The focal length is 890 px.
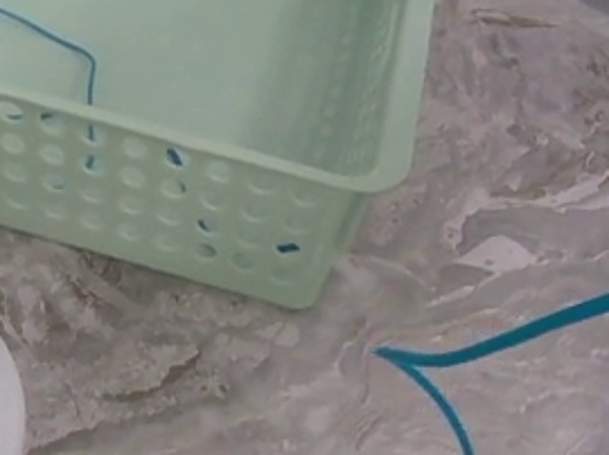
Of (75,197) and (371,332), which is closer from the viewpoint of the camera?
(75,197)

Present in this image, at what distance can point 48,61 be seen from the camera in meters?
0.41

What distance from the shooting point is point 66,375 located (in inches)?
12.05

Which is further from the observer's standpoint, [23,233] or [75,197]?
[23,233]

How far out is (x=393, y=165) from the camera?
28.9 cm

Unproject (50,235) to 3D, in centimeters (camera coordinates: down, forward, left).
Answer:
(0.3, 33.7, 9.8)

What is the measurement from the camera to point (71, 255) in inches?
13.41

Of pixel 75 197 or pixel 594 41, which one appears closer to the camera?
pixel 75 197

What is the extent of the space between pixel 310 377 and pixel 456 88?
0.20 m

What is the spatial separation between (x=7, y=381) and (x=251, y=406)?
0.14 meters

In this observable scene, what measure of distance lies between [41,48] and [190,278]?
0.15 metres

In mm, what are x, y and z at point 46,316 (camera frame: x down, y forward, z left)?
(33, 320, 95)

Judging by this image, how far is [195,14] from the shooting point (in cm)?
45.9

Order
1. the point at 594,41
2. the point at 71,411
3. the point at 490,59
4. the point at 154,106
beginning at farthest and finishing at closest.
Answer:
the point at 594,41
the point at 490,59
the point at 154,106
the point at 71,411

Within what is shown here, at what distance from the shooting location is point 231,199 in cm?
29.9

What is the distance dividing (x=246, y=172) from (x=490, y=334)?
0.431 ft

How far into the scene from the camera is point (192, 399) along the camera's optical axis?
311mm

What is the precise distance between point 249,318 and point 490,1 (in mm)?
282

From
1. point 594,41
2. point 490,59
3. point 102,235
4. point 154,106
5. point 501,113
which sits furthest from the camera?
point 594,41

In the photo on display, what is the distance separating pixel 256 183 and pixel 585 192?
0.20m

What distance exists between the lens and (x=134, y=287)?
337 millimetres

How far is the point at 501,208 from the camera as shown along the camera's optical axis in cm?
41.1

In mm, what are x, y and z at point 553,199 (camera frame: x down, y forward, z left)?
(-13, 422, -115)
